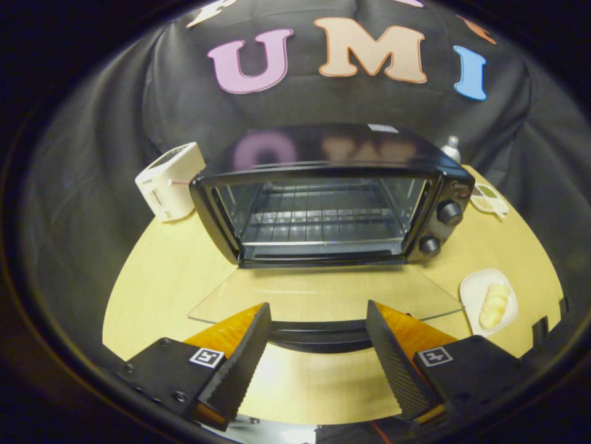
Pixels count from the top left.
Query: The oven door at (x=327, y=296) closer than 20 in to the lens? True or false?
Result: True.
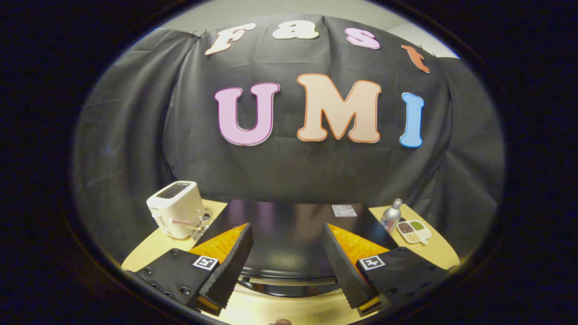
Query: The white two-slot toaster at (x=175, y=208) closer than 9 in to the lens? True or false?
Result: False.
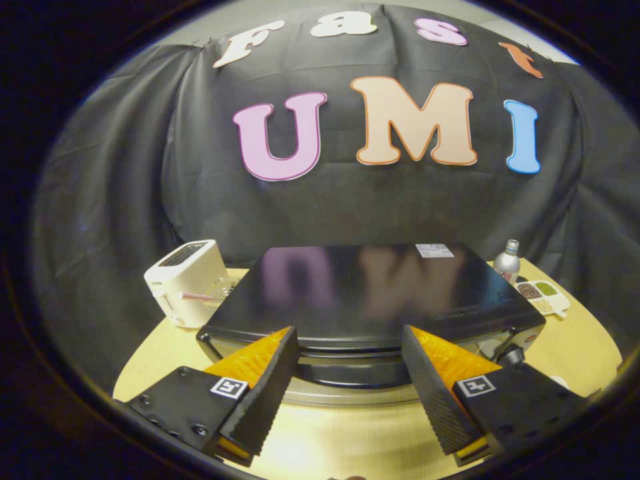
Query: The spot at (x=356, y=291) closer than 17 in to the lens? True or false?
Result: True.
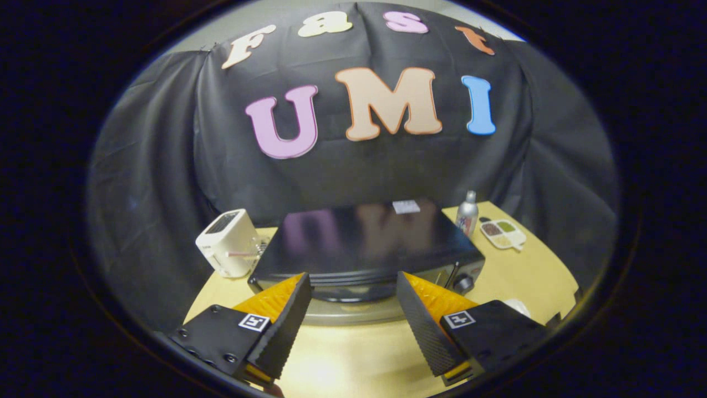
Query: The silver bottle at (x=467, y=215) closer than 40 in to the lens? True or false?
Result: True.
